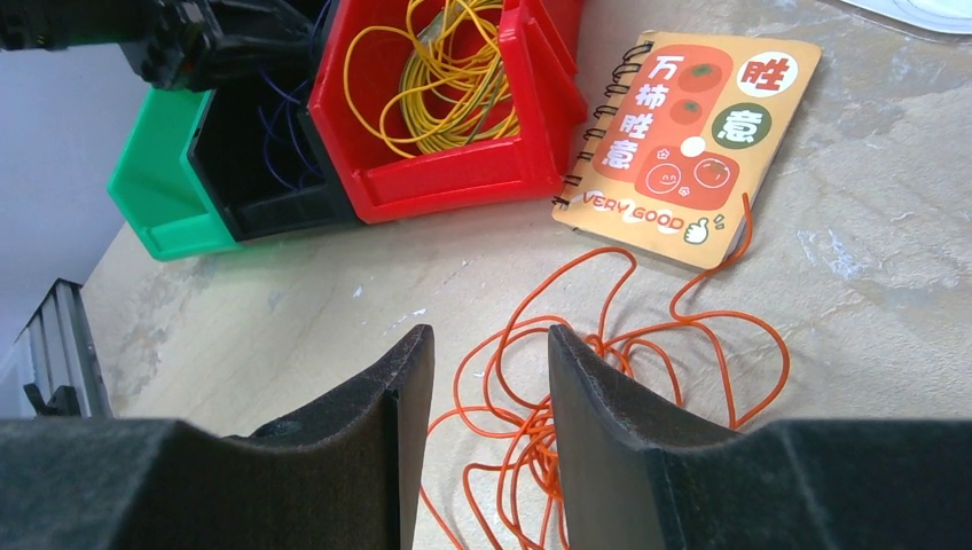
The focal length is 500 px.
- If the gripper had to move its fingertip point to the small orange notebook, what x, y, z displacement in inches along the camera axes (x right, y up, z backward) would that be?
= 3.6, 3.9, -2.6
